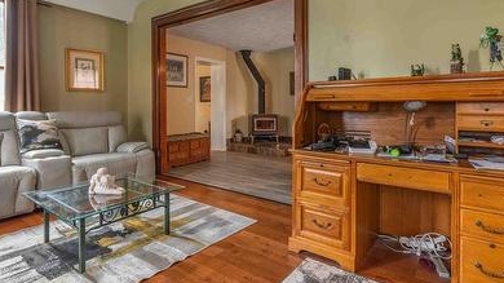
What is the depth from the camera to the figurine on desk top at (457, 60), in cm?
183.5
